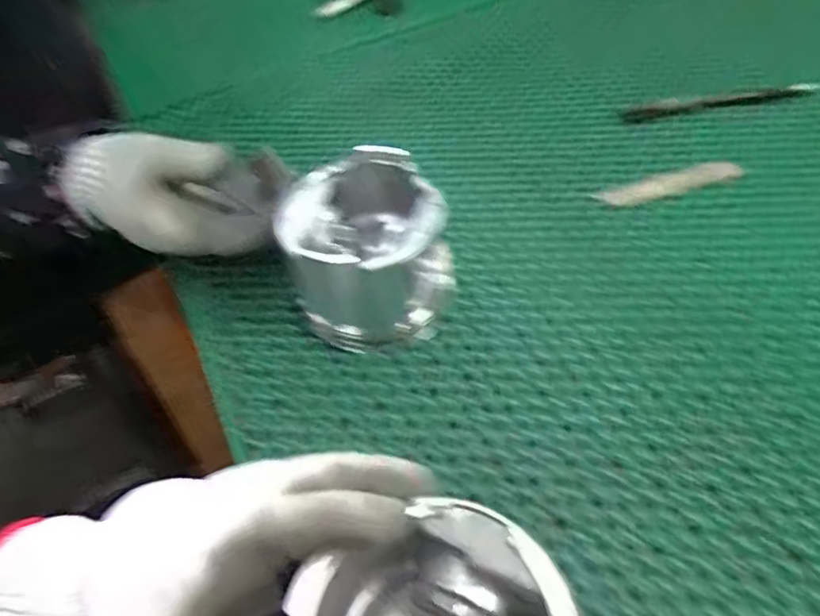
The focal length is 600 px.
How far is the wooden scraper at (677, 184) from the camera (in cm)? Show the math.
Edge pixels: (600, 202), (741, 167)
Physical size ≈ 10.4 cm
Size in pixels = √((741 - 600)² + (202 - 167)²) = 145 px
Distance = focal length · physical size / size in pixels = 600 · 10.4 / 145 = 43.0 cm
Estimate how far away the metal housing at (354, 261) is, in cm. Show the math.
Edge pixels: (361, 145), (361, 352)
Physical size ≈ 12.8 cm
Size in pixels = 352 - 145 = 207 px
Distance = focal length · physical size / size in pixels = 600 · 12.8 / 207 = 37.1 cm
